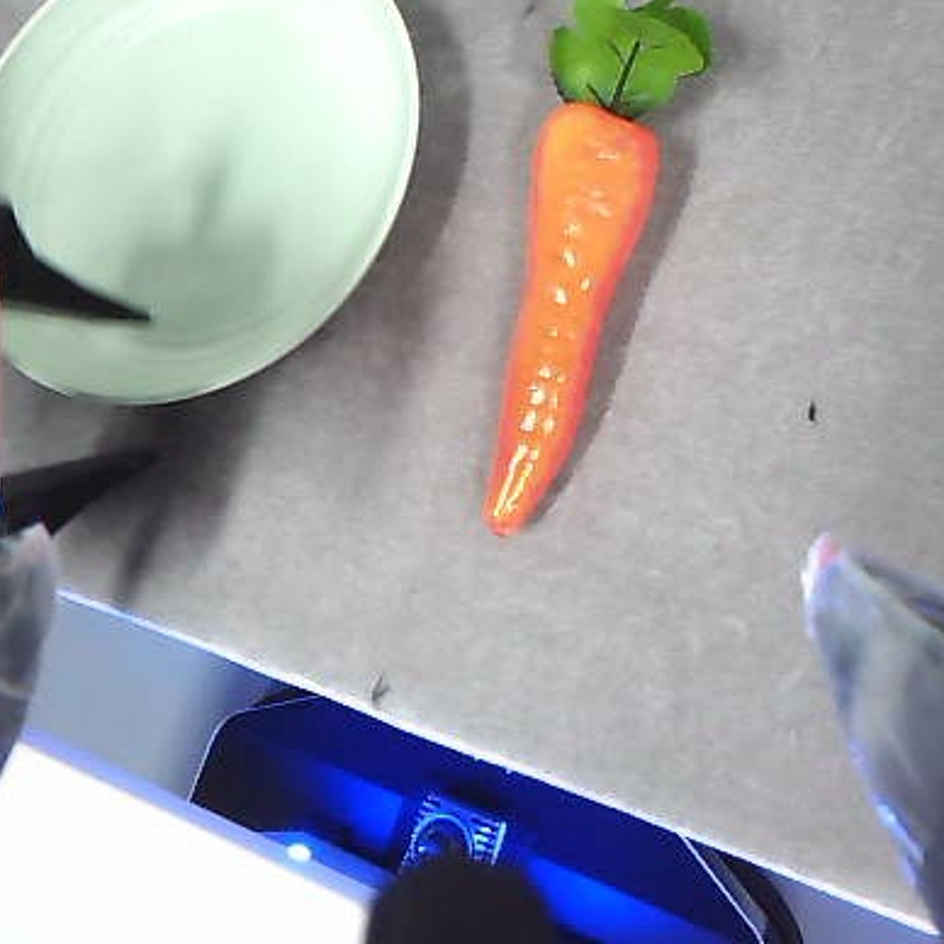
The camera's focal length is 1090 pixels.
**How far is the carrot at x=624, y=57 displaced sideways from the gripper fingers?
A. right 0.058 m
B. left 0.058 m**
A

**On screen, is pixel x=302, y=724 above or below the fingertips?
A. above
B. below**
B

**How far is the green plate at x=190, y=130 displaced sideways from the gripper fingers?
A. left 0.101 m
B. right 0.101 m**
A

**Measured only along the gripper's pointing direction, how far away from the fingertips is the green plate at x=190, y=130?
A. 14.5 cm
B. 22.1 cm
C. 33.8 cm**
C

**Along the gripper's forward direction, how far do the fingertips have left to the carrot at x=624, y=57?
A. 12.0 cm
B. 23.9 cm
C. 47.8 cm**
B

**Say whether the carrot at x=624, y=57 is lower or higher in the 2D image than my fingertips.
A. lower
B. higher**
B

